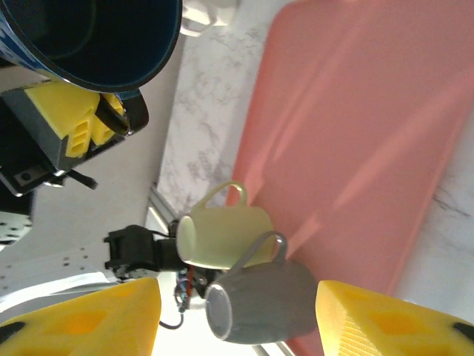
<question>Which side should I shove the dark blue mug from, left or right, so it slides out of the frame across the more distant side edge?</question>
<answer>Left</answer>
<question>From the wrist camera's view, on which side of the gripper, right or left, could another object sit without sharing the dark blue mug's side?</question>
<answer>Right</answer>
